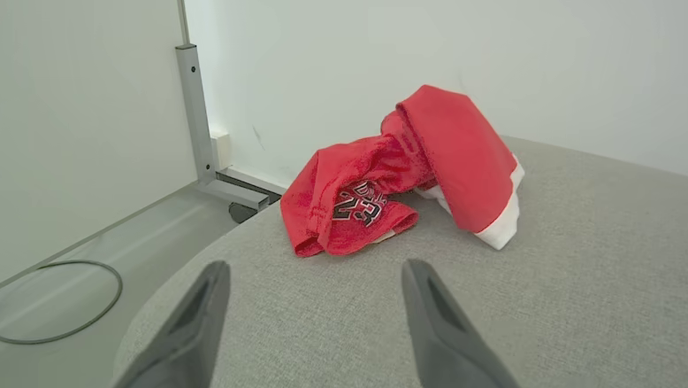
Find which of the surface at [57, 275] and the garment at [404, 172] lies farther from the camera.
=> Farther: the surface at [57, 275]
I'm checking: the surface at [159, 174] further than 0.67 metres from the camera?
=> yes
